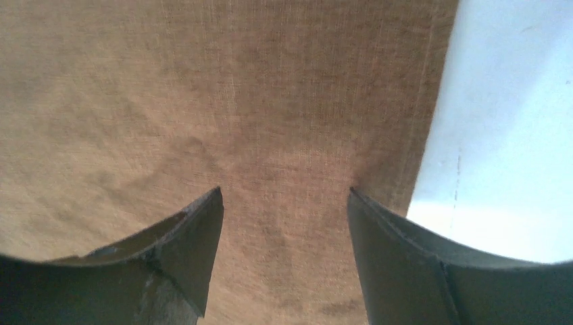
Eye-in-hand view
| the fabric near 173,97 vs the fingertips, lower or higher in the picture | Higher. |
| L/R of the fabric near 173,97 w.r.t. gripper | Left. |
